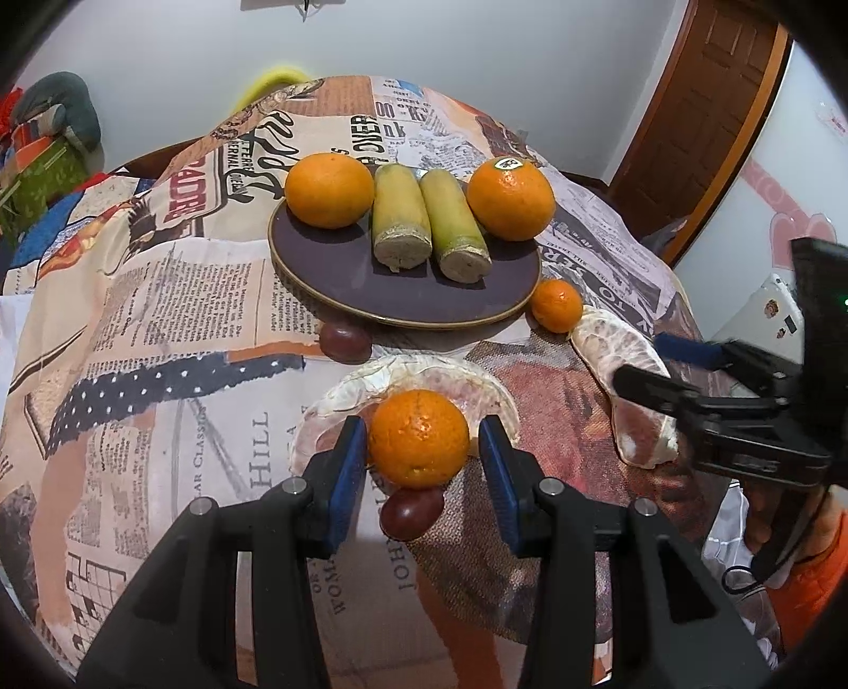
What width must the gripper clear to close on the dark nut at pixel 345,343? -> approximately 2.6 centimetres
Find the distance between the dark round plate at pixel 334,264 and the camera. -> approximately 19.3 centimetres
